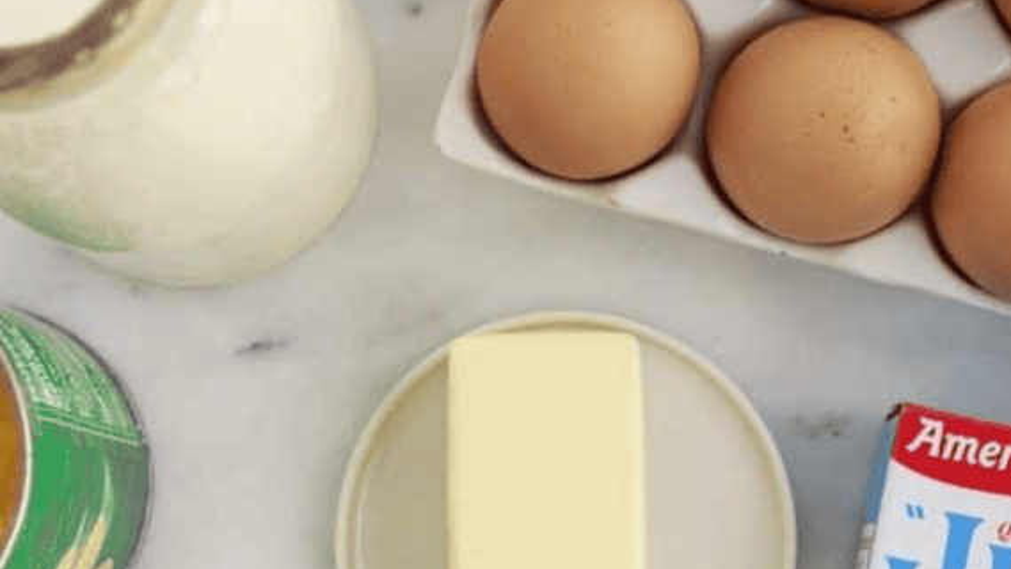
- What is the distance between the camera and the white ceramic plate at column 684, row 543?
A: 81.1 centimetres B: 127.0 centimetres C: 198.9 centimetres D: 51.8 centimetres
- D: 51.8 centimetres
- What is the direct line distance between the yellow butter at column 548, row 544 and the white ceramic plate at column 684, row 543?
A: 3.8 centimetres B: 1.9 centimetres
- A: 3.8 centimetres
